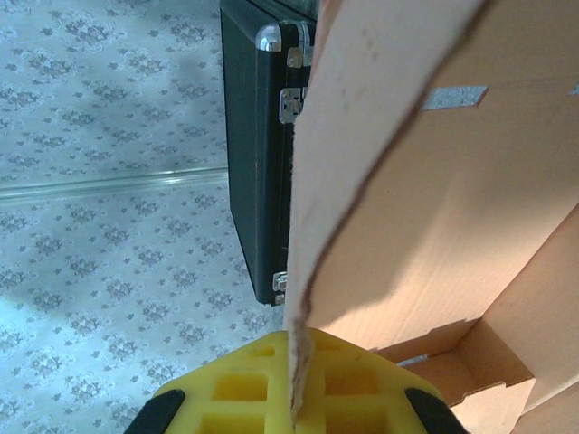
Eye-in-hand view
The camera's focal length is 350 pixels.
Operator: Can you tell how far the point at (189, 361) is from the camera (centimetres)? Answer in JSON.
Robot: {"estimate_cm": 68.4}
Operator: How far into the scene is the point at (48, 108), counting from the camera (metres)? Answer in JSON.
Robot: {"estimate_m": 0.569}
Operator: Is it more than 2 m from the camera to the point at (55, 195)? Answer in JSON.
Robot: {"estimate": false}
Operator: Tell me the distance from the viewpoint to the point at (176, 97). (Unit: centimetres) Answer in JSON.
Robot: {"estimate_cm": 60.7}
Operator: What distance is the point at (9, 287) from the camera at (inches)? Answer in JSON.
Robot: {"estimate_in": 26.4}
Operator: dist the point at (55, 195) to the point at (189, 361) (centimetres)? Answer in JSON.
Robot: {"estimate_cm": 45.4}
